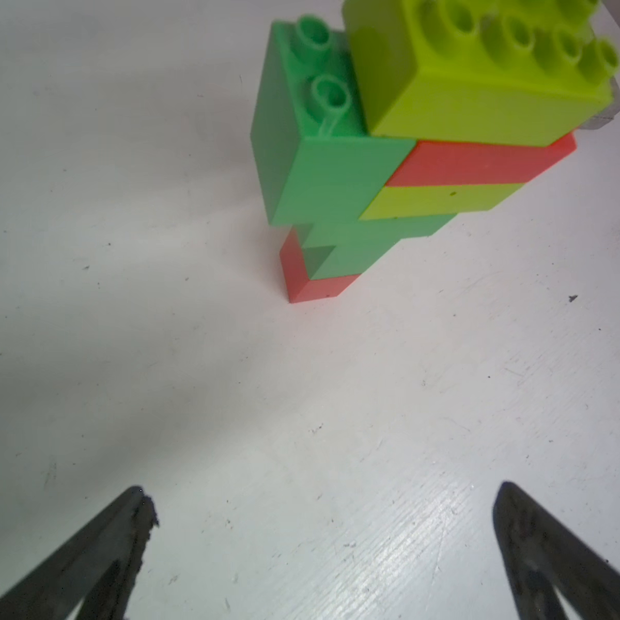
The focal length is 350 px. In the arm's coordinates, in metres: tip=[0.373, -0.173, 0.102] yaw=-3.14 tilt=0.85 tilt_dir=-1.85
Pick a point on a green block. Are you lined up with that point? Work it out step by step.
Green block: pixel (496, 72)
Spot straight below the gripper: (270, 470)
Offset right in the picture ≈ 0.018 m
Offset up in the picture ≈ 0.083 m
Picture right, in the arm's axes = (cos(yaw), sin(yaw)) = (cos(-3.14), sin(-3.14)) = (-1.000, -0.002)
Picture up, in the arm's axes = (-sin(yaw), cos(yaw)) = (0.002, -1.000)
Move = offset right * picture right + offset up * picture up = 0.018 * (-1.000, -0.002) + 0.083 * (0.002, -1.000) = (-0.018, -0.083) m
Target = tip + move = (0.373, -0.173) + (-0.018, -0.083) = (0.355, -0.256) m
Length of the move = sqrt((-0.018)^2 + (-0.083)^2) = 0.085 m
Lined up (within 0.02 m)? 0.085 >= 0.02, so no
